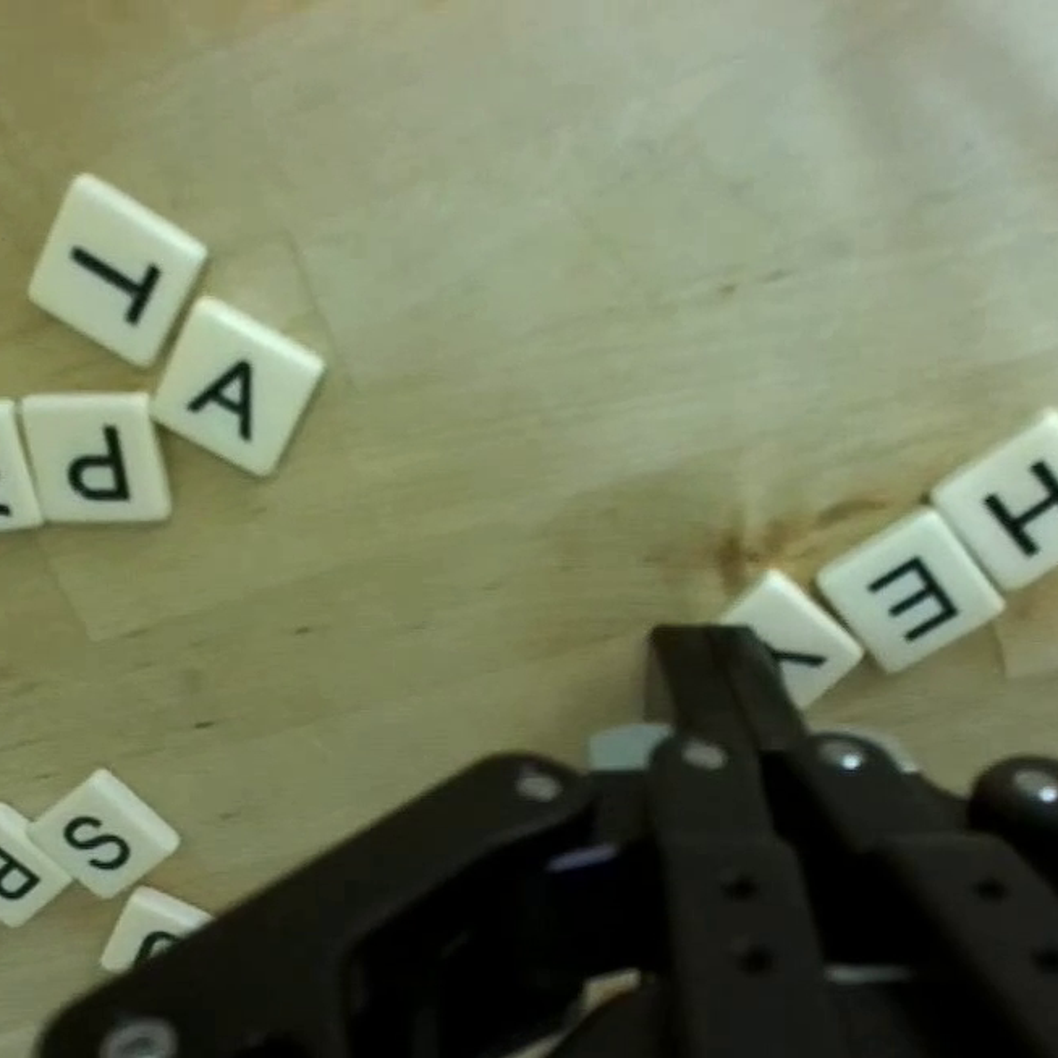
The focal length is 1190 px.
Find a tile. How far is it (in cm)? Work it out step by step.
Location: (908, 592)
Edges: (849, 629), (968, 556)
Size in pixels = √((968 - 849)² + (629 - 556)²) = 140 px
Actual size ≈ 1.8 cm
Depth = focal length × actual size / size in pixels = 1190 × 1.8 / 140 = 15.3 cm
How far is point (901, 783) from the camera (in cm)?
12.3
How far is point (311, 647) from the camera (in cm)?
18.2
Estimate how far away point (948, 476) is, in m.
0.159
